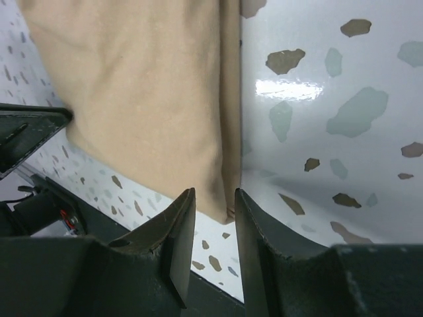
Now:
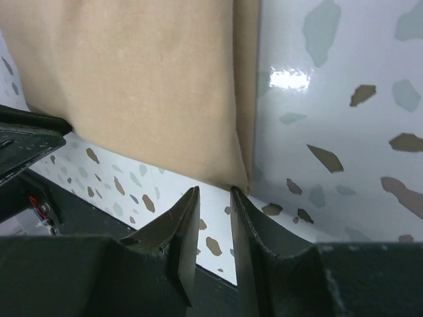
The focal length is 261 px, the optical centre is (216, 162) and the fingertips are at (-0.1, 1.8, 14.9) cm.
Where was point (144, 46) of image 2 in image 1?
[156, 106]
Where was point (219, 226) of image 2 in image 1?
[218, 247]
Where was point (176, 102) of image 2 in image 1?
[178, 151]
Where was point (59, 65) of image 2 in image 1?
[91, 110]
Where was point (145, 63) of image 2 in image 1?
[156, 119]
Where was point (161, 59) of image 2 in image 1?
[169, 118]
